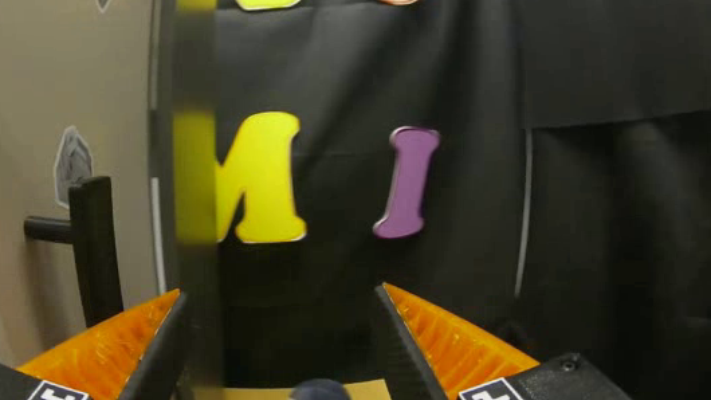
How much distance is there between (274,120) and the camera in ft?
2.892

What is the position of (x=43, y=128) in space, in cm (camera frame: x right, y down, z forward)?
(-13.5, -3.3, 13.7)

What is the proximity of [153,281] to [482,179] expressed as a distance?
2.929 feet

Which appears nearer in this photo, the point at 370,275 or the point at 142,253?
the point at 142,253

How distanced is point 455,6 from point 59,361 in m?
1.124

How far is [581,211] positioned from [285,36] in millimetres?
875

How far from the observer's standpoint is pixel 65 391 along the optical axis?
0.064 m

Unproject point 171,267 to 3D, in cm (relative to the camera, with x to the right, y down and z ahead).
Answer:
(-16.3, 7.4, 33.7)

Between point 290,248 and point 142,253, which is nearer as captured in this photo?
point 142,253

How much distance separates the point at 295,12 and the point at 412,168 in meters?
0.508

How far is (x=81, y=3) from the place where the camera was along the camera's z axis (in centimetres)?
15.3

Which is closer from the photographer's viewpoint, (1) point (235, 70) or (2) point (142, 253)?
(2) point (142, 253)

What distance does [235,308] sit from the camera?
94.2 centimetres

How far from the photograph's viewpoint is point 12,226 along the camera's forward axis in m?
0.113

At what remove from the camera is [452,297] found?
1.091 metres

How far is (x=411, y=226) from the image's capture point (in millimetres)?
1021

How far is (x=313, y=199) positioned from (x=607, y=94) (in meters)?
0.771

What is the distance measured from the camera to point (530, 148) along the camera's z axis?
3.445ft

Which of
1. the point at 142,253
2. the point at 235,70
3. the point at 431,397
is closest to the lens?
the point at 431,397

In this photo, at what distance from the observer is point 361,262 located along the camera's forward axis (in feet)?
3.306

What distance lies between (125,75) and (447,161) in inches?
34.05

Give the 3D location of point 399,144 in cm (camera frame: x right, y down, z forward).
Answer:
(10.7, -14.9, 97.1)

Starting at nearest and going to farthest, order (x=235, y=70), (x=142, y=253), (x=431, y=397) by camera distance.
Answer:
(x=431, y=397) < (x=142, y=253) < (x=235, y=70)
